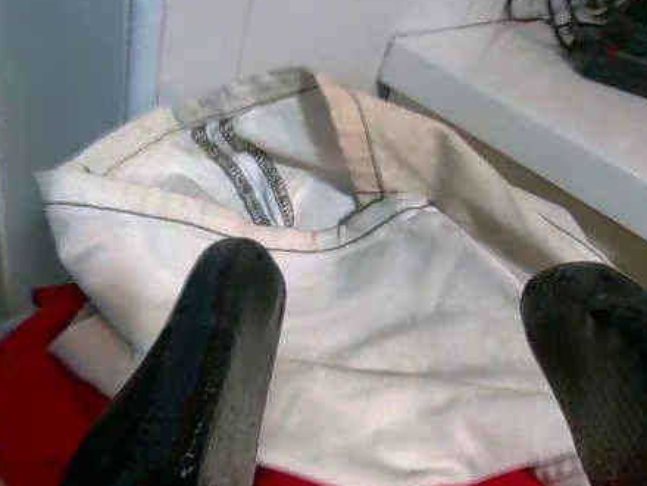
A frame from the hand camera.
The range from the camera to the cream garment located at (375, 292) is twenty-six centimetres.
A string stretched from the spot at (621, 299) to the spot at (447, 317) would measure eighteen centimetres.
As far as I can tell, the spot at (105, 97) is thirty-two centimetres from the camera.
The z-distance from the camera to the spot at (447, 317) is twenty-five centimetres.
Of the spot at (363, 446) and the spot at (621, 299), the lower depth value goes to the spot at (621, 299).
